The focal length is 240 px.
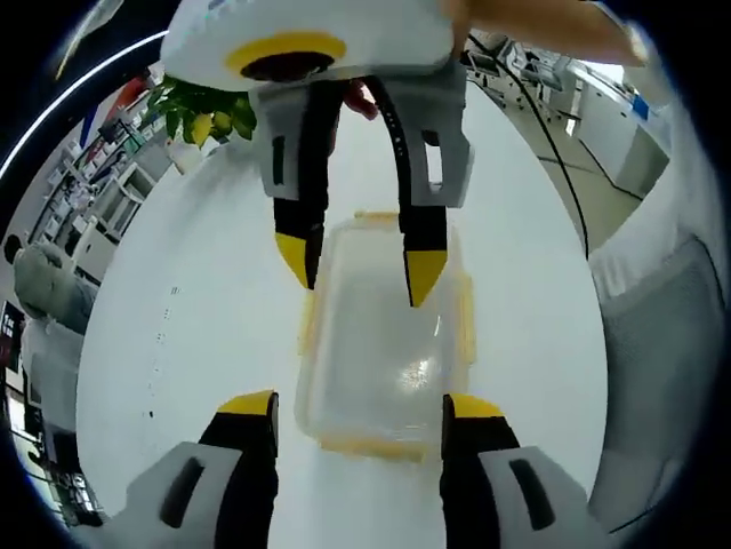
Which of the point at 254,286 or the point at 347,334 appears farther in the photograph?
the point at 254,286

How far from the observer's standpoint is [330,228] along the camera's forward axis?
297 millimetres

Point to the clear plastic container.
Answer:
(383, 343)

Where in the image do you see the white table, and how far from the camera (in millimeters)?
[206, 332], 263 millimeters

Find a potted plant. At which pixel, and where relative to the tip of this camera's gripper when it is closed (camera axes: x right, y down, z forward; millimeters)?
[200, 114], offset (-279, -346, 151)

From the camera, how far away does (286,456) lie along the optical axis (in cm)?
18.1

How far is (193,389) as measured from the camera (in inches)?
9.02

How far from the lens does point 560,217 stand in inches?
9.23

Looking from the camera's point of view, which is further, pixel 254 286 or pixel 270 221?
pixel 270 221

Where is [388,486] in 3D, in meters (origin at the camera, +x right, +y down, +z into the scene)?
(0.025, 0.176, 0.154)

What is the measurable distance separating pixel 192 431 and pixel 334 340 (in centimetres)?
22.5

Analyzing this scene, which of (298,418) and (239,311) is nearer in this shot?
(298,418)

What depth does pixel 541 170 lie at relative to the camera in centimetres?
27.8

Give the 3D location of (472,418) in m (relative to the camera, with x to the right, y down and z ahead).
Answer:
(0.045, 0.054, 0.079)

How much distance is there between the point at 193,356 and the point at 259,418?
0.256m

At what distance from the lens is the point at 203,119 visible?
0.279 meters

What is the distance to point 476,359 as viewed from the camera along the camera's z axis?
19.2 cm

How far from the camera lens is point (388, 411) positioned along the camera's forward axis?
188 millimetres

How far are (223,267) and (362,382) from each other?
0.252m

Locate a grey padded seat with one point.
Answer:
[668, 332]

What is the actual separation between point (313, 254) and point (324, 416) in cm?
14.9
